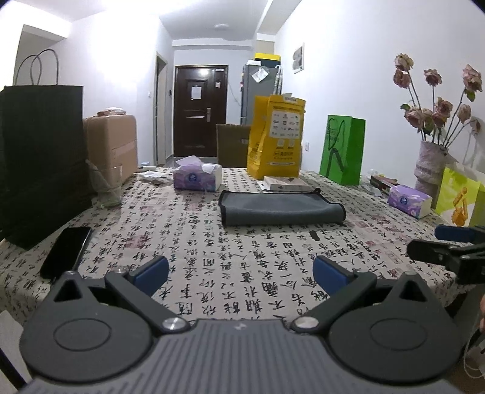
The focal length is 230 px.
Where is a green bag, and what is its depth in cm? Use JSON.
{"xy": [341, 166], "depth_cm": 81.2}
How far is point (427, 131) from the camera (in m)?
0.585
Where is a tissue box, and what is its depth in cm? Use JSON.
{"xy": [411, 201], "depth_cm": 54.6}
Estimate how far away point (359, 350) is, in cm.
4.3
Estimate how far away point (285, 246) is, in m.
0.403
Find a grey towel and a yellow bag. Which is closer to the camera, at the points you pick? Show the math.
Grey towel: at (239, 208), depth ≈ 47.0 cm
Yellow bag: at (275, 136), depth ≈ 74.2 cm
Compare the depths: 47.0 < 74.2
Closer to the camera: grey towel
